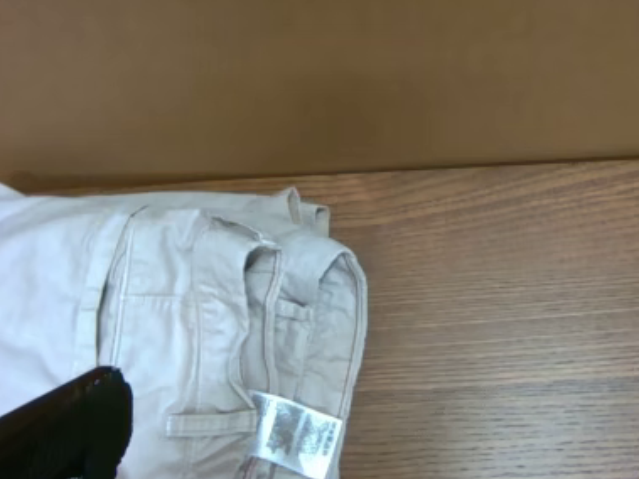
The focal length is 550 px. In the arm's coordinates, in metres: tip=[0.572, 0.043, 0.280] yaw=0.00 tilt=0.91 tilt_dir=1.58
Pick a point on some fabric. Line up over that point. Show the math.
Fabric: at (194, 289)
Spot straight below the gripper: (395, 451)
Error right in the picture ~ -0.121 m
Error up in the picture ~ 0.087 m
Picture right, in the arm's axes = (cos(yaw), sin(yaw)) = (cos(0.00), sin(0.00)) = (1.000, 0.000)
Picture up, in the arm's axes = (-sin(yaw), cos(yaw)) = (0.000, 1.000)
Move = error right * picture right + error up * picture up = -0.121 * (1.000, 0.000) + 0.087 * (0.000, 1.000) = (-0.121, 0.087) m
Target = tip + move = (0.572, 0.043) + (-0.121, 0.087) = (0.451, 0.130) m
Distance to move = sqrt((-0.121)**2 + 0.087**2) = 0.149 m
Already lined up (within 0.02 m)? 0.149 >= 0.02, so no
